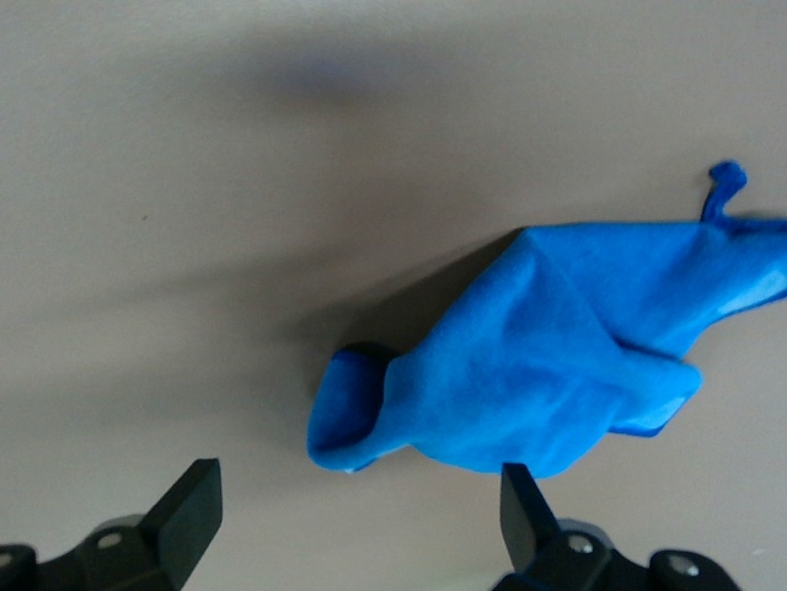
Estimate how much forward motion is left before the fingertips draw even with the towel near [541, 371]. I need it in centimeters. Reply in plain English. 5.4 centimetres more.
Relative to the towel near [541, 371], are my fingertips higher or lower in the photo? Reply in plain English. In the photo, the fingertips appear lower than the towel near [541, 371].
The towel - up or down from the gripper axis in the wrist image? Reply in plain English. Shift up, then it points at the towel.
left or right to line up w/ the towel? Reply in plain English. I'd say right.
